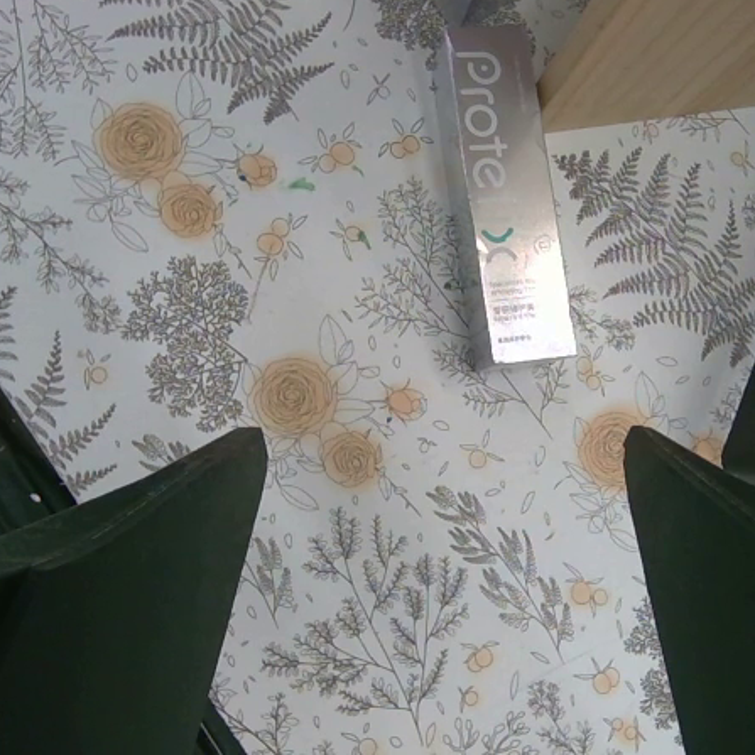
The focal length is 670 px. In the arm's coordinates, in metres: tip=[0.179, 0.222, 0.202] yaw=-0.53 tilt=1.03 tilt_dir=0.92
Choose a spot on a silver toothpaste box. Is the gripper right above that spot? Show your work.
Silver toothpaste box: at (487, 95)
Spot straight below the gripper: (374, 448)
Gap right in the picture ~ 0.048 m
Gap up in the picture ~ 0.171 m
Picture right, in the arm's axes = (cos(yaw), sin(yaw)) = (cos(-0.53), sin(-0.53)) = (0.863, -0.506)
Picture up, in the arm's axes = (-sin(yaw), cos(yaw)) = (0.506, 0.863)
Move = gap right * picture right + gap up * picture up = 0.048 * (0.863, -0.506) + 0.171 * (0.506, 0.863) = (0.128, 0.123) m
New position = tip + move = (0.179, 0.222) + (0.128, 0.123) = (0.307, 0.345) m
Length of the move = sqrt(0.128**2 + 0.123**2) = 0.178 m
Lined up (within 0.02 m)? 0.178 >= 0.02, so no
